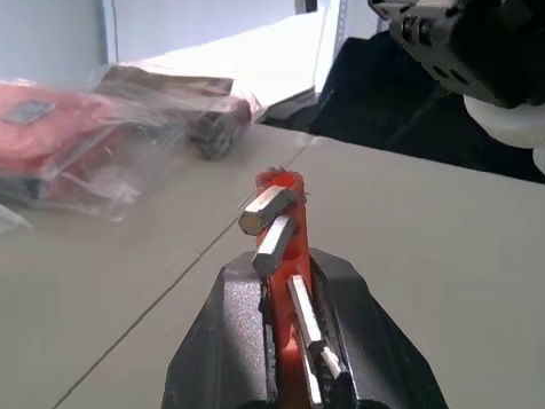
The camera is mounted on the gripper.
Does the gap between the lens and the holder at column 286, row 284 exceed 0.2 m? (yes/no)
No
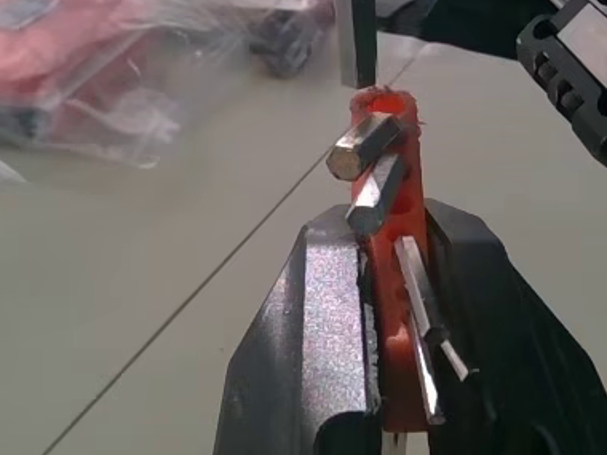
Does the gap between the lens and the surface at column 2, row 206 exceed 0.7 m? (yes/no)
No
